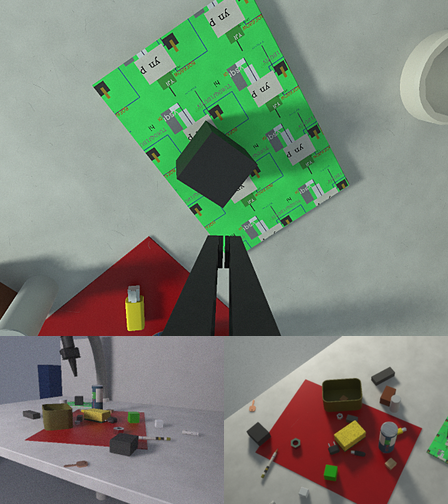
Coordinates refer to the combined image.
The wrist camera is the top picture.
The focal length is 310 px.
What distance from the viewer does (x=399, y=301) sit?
0.413m

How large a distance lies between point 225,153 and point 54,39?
166mm

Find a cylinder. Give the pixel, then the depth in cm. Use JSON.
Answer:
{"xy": [29, 308], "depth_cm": 27.8}

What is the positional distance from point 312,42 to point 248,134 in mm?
101

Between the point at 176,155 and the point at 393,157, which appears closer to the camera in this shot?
the point at 176,155

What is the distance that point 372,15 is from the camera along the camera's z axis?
0.285m

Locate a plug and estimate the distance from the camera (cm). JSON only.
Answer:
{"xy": [134, 309], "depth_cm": 33.3}

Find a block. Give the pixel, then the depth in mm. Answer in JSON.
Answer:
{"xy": [214, 165], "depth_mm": 249}

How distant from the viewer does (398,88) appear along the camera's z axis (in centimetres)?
31.3

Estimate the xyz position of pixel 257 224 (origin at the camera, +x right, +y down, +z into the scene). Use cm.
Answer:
(3.5, 5.9, 32.8)

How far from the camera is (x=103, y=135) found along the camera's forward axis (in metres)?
0.282

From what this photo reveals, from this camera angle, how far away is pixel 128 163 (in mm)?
295

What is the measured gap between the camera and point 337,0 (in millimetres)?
276

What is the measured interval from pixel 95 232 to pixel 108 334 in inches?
5.08

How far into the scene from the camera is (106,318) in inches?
13.59

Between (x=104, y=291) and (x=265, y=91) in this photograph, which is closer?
(x=265, y=91)

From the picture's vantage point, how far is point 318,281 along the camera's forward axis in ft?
1.244

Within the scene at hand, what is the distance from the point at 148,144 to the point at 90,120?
0.179ft

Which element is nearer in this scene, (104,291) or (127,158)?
(127,158)

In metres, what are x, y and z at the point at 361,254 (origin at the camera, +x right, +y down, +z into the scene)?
(0.165, 0.105, 0.377)

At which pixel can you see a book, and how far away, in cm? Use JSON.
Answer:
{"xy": [238, 99], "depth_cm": 28.2}
